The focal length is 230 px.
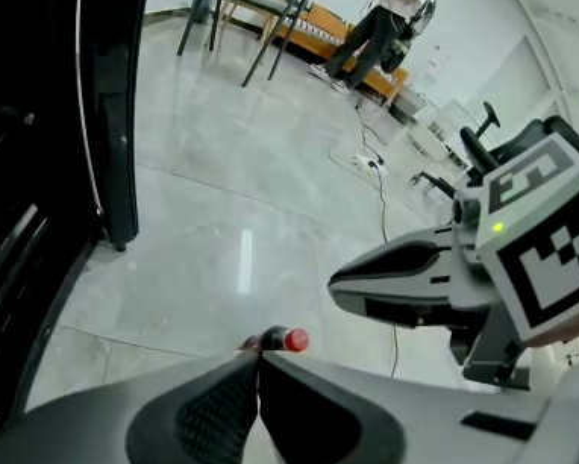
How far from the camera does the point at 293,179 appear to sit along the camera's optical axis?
30.69 inches

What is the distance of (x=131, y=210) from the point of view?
0.307 meters

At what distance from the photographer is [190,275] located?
423mm

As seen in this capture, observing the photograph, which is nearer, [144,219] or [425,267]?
[425,267]

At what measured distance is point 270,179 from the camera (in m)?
0.718

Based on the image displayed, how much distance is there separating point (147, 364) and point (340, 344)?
414 mm

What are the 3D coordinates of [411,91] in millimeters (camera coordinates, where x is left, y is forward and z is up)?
(-1629, 2606, 1814)

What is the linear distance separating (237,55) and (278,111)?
0.852 m

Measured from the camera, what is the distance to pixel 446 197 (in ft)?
5.838

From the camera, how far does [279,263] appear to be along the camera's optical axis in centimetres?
55.1

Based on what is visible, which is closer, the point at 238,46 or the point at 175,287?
the point at 175,287

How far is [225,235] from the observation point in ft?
1.689

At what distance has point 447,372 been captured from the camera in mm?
658

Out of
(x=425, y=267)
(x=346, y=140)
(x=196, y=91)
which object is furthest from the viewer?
(x=346, y=140)

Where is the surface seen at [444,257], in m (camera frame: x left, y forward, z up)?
(-0.110, 0.148, -0.017)

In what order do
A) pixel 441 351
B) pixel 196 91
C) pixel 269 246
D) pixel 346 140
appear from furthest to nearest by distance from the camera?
pixel 346 140, pixel 196 91, pixel 441 351, pixel 269 246

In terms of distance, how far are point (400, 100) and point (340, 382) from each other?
3.524 metres

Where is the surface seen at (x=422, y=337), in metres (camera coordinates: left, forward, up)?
(-0.446, 0.677, -0.342)

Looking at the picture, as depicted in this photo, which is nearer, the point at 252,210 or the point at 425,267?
the point at 425,267

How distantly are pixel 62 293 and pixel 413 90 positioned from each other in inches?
143.52

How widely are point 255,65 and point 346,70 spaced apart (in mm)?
1960

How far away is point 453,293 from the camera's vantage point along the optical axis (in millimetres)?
117

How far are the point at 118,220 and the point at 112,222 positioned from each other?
1.0cm
